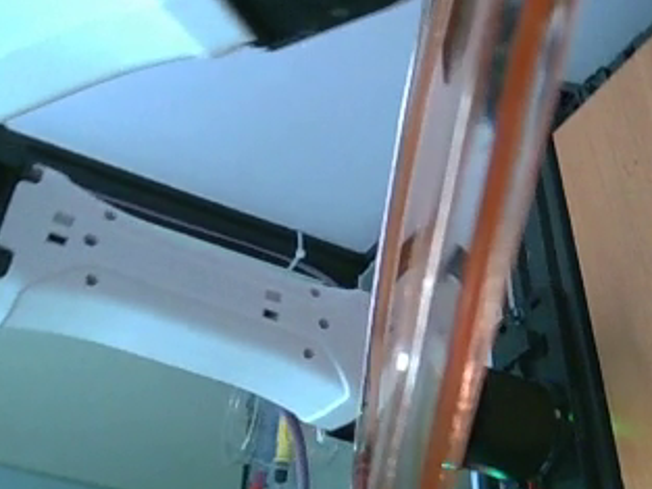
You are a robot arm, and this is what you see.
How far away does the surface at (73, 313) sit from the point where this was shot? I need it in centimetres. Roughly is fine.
37cm

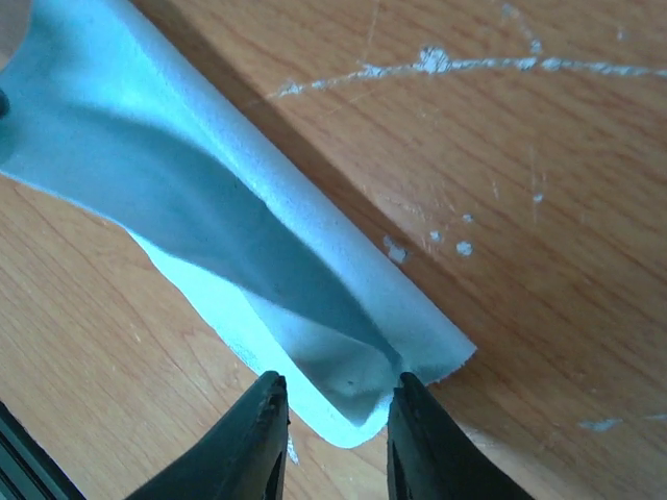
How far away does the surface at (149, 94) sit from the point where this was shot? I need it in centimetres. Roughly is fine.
11cm

